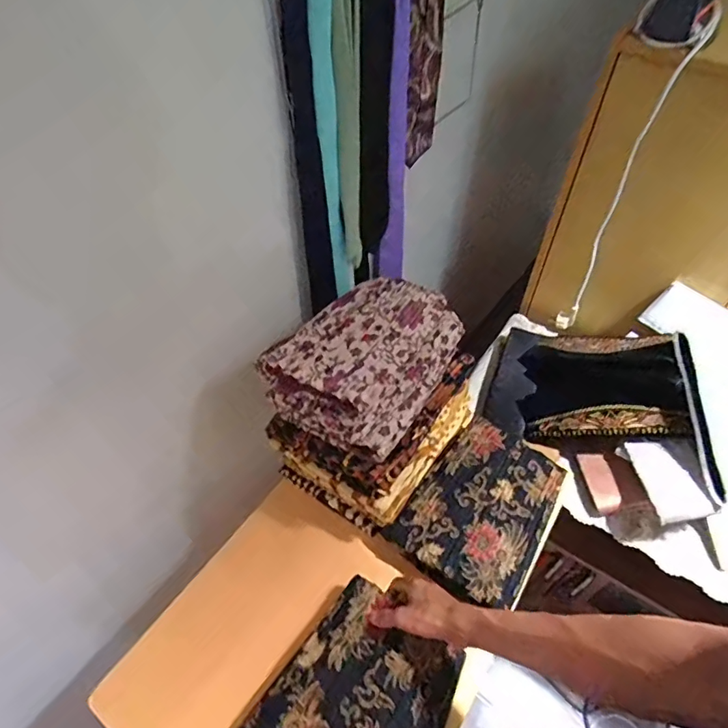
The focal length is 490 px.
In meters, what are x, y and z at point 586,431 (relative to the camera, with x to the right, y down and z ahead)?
(0.389, 0.118, 0.864)

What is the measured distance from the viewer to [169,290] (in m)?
0.750

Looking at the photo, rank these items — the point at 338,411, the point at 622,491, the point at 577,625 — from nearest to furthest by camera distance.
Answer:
the point at 577,625, the point at 338,411, the point at 622,491

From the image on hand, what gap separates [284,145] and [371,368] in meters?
0.313

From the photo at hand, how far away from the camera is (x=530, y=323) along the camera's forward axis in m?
1.112

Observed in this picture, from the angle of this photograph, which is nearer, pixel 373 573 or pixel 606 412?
pixel 373 573

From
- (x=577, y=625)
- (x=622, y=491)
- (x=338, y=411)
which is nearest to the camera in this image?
(x=577, y=625)

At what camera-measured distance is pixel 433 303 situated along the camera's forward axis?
69.0 cm

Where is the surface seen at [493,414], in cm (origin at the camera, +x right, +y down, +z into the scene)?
(26.2, 10.2, 99.4)

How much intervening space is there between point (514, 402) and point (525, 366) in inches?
3.04

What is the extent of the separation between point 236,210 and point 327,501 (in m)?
0.456

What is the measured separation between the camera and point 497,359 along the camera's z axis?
1.053 m

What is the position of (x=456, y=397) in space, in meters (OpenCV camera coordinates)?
(0.148, 0.054, 0.791)

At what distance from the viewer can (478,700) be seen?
122.2 centimetres

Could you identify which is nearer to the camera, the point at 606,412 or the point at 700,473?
the point at 700,473

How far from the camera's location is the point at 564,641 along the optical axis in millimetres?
441

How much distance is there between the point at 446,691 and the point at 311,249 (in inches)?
24.03

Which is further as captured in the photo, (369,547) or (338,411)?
(369,547)

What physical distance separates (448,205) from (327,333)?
76.0 cm

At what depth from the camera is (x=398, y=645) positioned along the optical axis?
598 millimetres

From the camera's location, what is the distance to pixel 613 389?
864 mm

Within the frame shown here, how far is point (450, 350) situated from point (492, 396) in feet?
1.119

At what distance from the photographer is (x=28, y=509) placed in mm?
795
